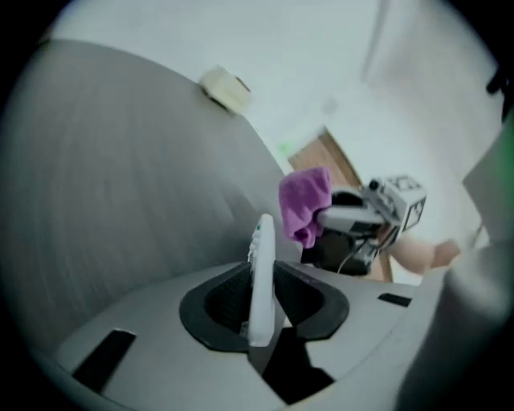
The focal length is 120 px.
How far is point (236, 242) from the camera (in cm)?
15.0
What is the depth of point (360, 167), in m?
1.200
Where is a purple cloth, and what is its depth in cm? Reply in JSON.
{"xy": [303, 192], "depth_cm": 13.4}
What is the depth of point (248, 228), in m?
0.186
